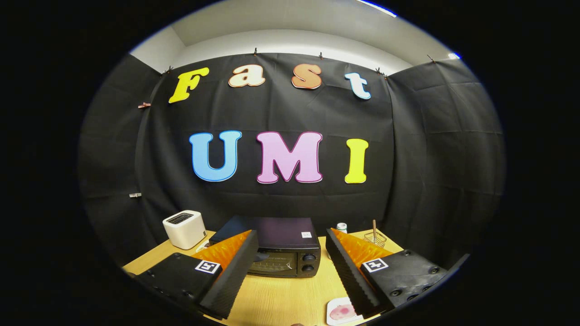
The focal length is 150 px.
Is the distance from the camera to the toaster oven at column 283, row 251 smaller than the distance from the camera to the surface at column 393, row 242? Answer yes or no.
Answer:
Yes
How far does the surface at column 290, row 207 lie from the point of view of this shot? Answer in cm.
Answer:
About 81.6cm
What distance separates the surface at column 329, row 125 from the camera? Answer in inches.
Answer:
About 33.4in
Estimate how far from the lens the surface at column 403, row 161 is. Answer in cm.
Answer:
About 86.5cm
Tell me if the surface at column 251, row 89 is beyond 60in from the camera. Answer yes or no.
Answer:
No
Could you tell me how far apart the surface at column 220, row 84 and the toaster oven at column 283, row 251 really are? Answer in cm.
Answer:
About 107.5cm
